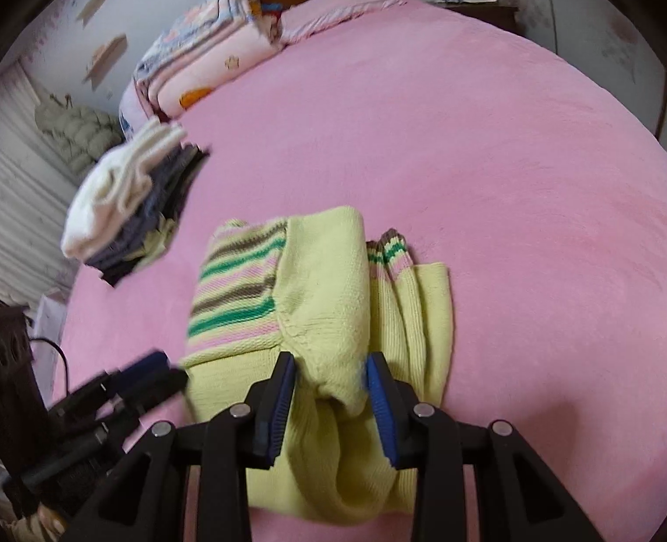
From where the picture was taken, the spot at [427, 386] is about 13.9 cm away.
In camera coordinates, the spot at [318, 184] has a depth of 28.6 cm.
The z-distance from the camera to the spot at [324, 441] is 11.2 cm.
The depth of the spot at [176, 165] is 42.6 cm.
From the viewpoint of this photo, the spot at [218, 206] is 36.0 cm away.
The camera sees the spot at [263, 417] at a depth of 7.2 cm.
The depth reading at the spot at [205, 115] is 74.0 cm.
